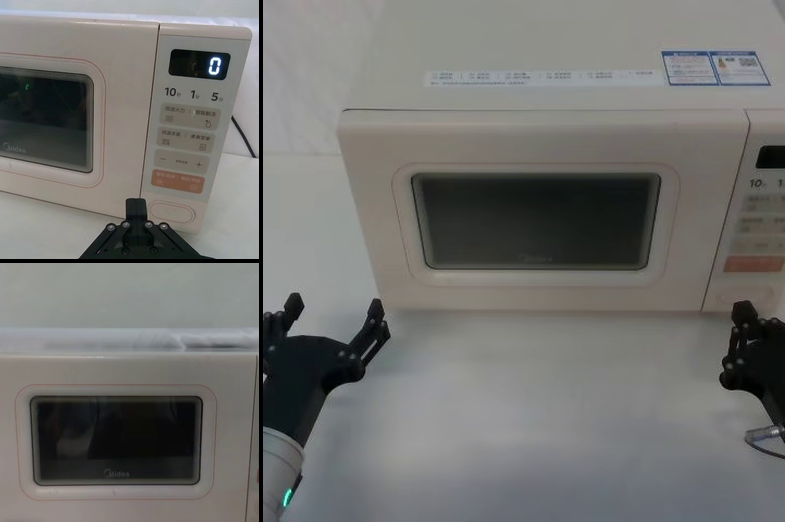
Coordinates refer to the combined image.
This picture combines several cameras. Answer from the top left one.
Input: Please estimate the real-world length of the orange key at (x=179, y=181), taking its longest visible dimension.
A) 0.06m
B) 0.11m
Output: A)
Input: Please report the distance between the lens and the door at (x=34, y=108).
A) 0.53m
B) 0.25m
C) 1.12m
D) 2.36m
Output: B)
